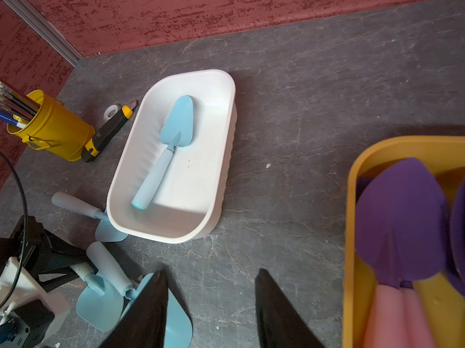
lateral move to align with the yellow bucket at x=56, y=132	left 30.0 centimeters
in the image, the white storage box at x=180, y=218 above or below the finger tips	above
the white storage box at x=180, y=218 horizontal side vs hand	left
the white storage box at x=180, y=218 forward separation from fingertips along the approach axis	17.5 centimeters
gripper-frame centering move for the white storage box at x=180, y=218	left 4.5 centimeters, then down 10.7 centimeters
